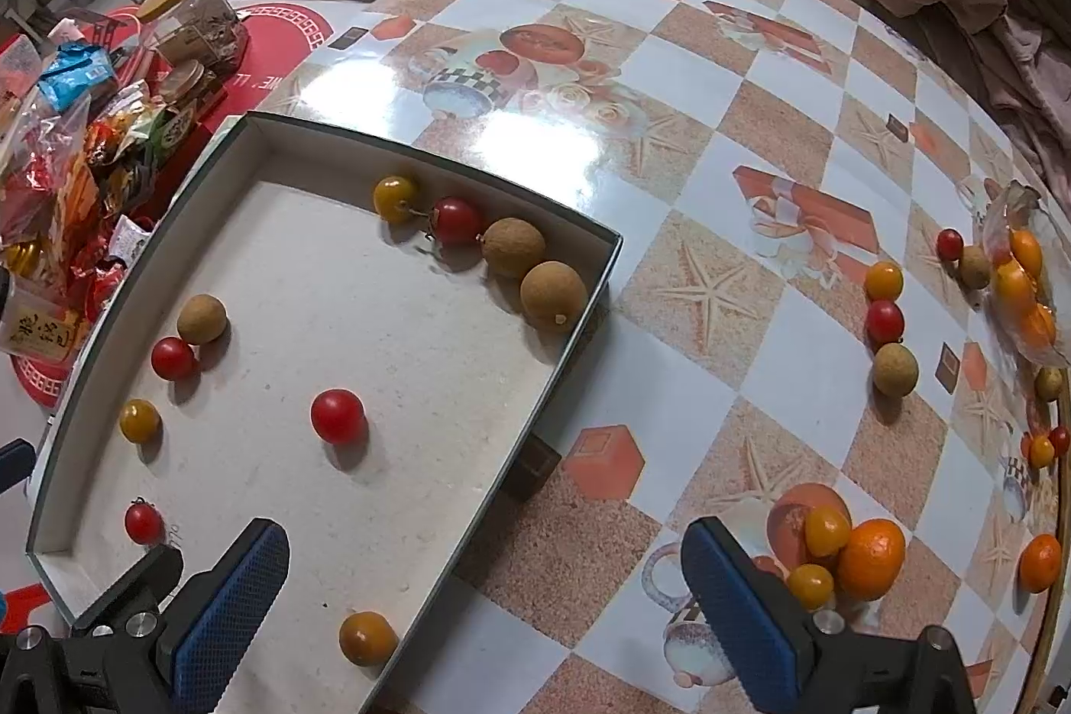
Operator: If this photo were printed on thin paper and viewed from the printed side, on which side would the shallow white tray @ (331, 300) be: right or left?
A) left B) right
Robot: A) left
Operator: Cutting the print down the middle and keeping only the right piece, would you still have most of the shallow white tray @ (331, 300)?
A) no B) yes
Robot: A) no
